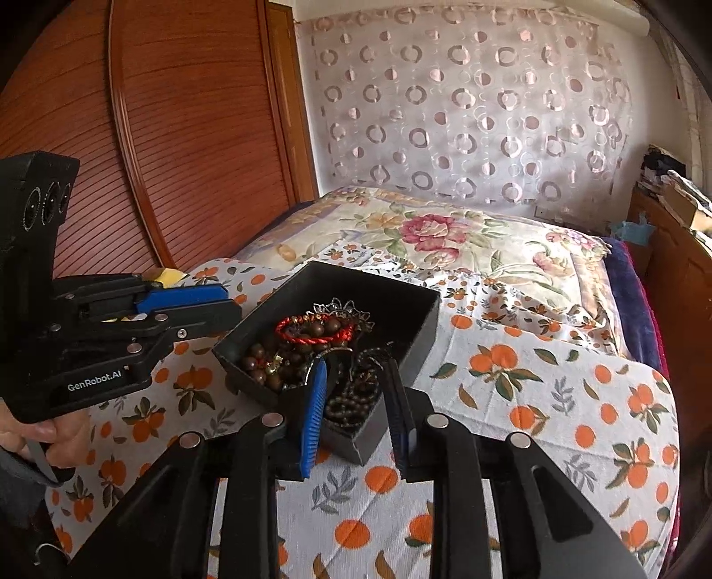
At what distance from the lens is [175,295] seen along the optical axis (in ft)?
0.462

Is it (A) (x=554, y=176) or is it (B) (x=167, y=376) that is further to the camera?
(A) (x=554, y=176)

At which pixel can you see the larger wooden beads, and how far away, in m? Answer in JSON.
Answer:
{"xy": [267, 365], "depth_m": 0.201}

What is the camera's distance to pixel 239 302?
1.051 ft

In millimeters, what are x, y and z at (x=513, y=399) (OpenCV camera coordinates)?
(125, 77, 178)

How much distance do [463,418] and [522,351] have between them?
0.088m

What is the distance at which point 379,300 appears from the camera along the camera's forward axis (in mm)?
232

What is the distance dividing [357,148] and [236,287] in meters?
1.920

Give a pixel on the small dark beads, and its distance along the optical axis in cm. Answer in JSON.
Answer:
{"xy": [352, 397], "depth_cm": 19.7}

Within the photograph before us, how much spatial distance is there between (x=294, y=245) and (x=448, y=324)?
0.748 meters

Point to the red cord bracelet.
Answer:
(312, 332)

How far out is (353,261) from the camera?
868mm

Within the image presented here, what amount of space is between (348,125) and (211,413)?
212.9cm

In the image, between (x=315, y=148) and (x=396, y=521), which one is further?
(x=315, y=148)

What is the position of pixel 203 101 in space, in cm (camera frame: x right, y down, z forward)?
(-54.1, -71.5, 68.0)

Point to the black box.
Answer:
(422, 325)

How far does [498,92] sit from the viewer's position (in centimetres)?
116.7

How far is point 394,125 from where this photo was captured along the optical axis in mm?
1644

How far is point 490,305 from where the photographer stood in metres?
0.638

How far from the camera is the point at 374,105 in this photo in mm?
1601

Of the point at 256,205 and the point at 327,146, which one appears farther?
the point at 327,146
